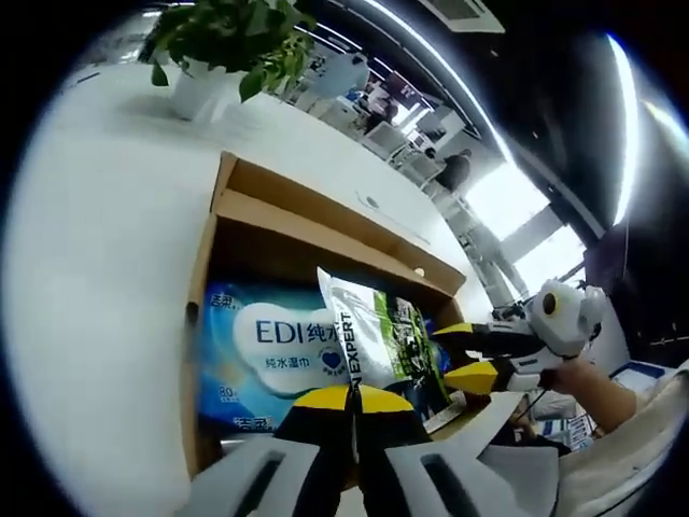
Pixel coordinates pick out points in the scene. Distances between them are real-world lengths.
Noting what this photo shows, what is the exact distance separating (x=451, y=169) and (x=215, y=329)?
3605 millimetres

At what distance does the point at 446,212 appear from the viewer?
166.87 inches

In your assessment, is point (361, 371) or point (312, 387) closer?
point (361, 371)

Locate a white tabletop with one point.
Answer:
[98,215]

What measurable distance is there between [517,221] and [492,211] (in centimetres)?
62.1

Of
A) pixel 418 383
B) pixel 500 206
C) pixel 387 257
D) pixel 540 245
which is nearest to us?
pixel 418 383

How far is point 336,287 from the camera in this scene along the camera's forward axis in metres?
0.15

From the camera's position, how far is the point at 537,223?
134.96 inches

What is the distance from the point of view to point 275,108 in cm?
56.9

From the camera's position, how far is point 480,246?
13.091 ft

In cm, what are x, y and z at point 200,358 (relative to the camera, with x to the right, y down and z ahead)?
(-9.5, 4.7, 11.1)

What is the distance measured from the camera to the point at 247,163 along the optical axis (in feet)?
0.74

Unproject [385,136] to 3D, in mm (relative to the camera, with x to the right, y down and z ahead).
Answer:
(349, -1646, 2175)

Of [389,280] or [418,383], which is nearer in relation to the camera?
[418,383]

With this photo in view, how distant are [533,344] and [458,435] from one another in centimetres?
19.6

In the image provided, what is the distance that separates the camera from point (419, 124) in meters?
2.79

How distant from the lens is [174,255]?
0.17 metres

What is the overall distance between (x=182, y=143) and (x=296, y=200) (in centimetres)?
23.4
